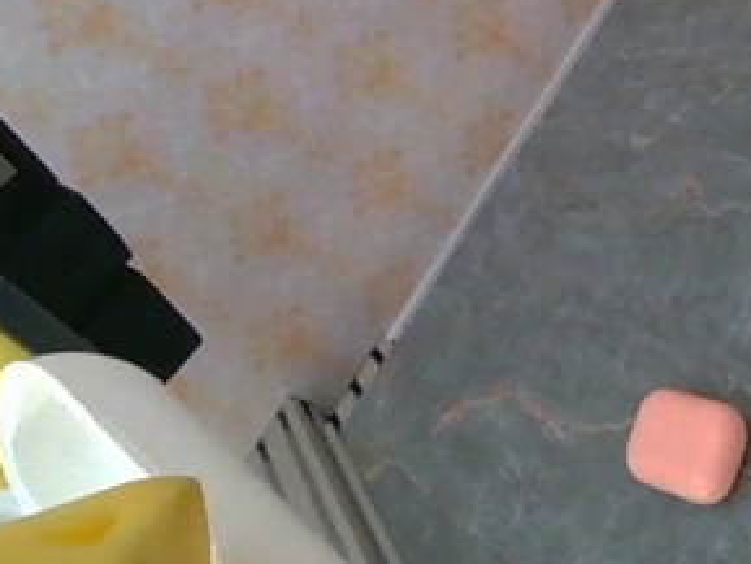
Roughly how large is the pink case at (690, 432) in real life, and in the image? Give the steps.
Physical size ~ 4.3 cm
Endpoints: (671, 492), (702, 398)
Size in the image = sqrt((702 - 671)**2 + (492 - 398)**2) = 99 px
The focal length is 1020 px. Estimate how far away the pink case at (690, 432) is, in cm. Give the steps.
Depth = focal length * physical size / size in the image = 1020 * 4.3 / 99 = 44.3 cm
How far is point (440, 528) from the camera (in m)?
0.582
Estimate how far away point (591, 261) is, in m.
0.592
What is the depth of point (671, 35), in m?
0.636
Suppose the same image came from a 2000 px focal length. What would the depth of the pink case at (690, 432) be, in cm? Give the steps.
Depth = focal length * physical size / size in the image = 2000 * 4.3 / 99 = 86.9 cm
